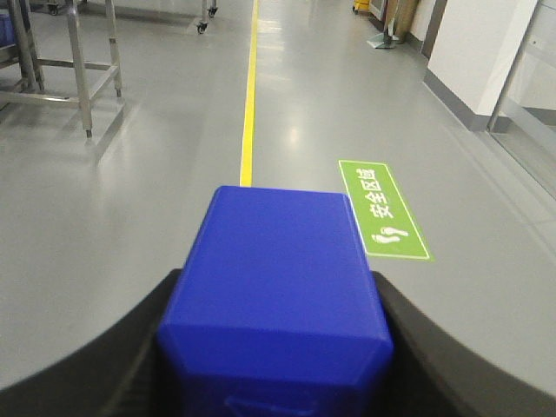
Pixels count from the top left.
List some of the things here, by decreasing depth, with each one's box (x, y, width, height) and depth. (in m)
metal rack: [0, 0, 122, 138]; 2.560 m
yellow object: [240, 0, 19, 187]; 2.381 m

